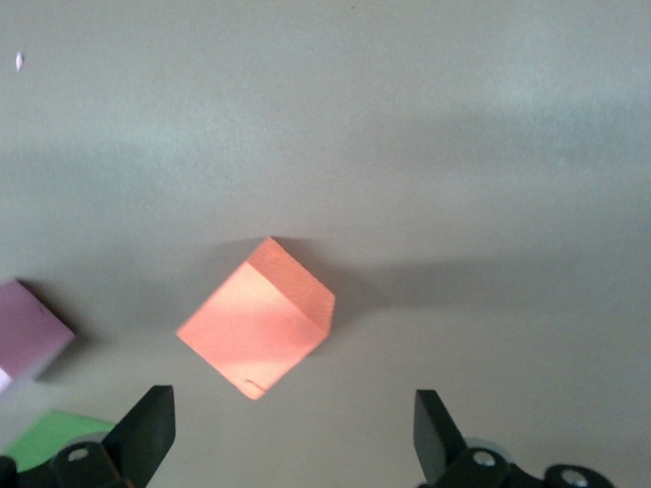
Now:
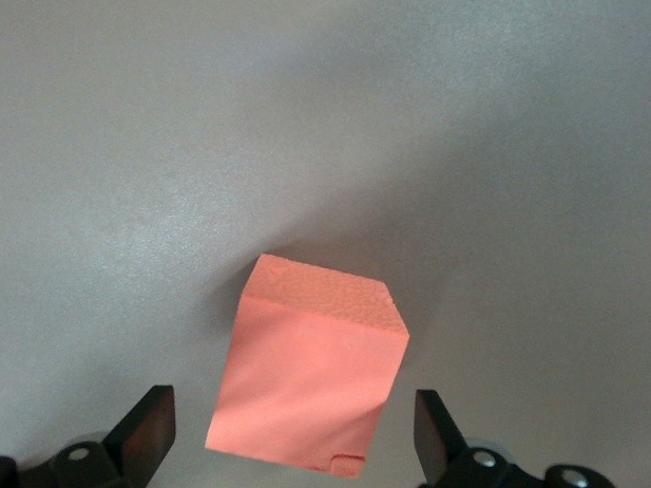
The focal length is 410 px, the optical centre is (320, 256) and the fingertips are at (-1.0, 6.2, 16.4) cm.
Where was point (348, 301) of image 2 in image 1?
[305, 297]
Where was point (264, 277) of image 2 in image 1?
[263, 255]
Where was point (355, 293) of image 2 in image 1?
[312, 293]
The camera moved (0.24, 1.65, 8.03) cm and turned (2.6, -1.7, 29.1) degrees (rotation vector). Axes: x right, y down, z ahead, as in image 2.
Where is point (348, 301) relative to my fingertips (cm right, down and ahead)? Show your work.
In image 1: (305, 297)
Lens distortion: small
Corrected for the turn = (305, 297) rotated by (-2.6, 1.7, -29.1) degrees = (343, 314)
Shift in y = 314 - 301 = 13 px
Pixels from centre = 314 - 256 = 58 px
Depth = (focal length · move down - pixels from centre · move ahead) / shift = (410 · 1.65 - 58 · 8.03) / 13 = (676.5 - 465.74) / 13 = 210.76 / 13 = 16.2 cm
Right of the camera = (x - centre x) · depth / focal length = (348 - 320) · 16.2 / 410 = 1.1 cm
Down from the camera = (y - centre y) · depth / focal length = (301 - 256) · 16.2 / 410 = 1.8 cm
From the fingertips = (right, down, depth) - fingertips = (1.1, 1.8, 16.2) - (-1.0, 6.2, 16.4) = (2.1, -4.4, -0.2) cm
Would closing now pinch that exact spot? no
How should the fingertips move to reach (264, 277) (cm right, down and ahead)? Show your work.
In image 1: (263, 255)
Lens distortion: small
Corrected for the turn = (263, 255) rotated by (-2.6, 1.7, -29.1) degrees = (286, 298)
Shift in x = 286 - 264 = 22 px
Pixels from centre = 286 - 320 = -34 px
Depth = (focal length · move right - pixels from centre · move ahead) / shift = (410 · 0.24 - (-34) · 8.03) / 22 = (98.4 - (-273.02)) / 22 = 371.42 / 22 = 16.9 cm
Right of the camera = (x - centre x) · depth / focal length = (264 - 320) · 16.9 / 410 = -2.3 cm
Down from the camera = (y - centre y) · depth / focal length = (277 - 256) · 16.9 / 410 = 0.9 cm
From the fingertips = (right, down, depth) - fingertips = (-2.3, 0.9, 16.9) - (-1.0, 6.2, 16.4) = (-1.3, -5.3, 0.5) cm
Would closing now pinch that exact spot? no
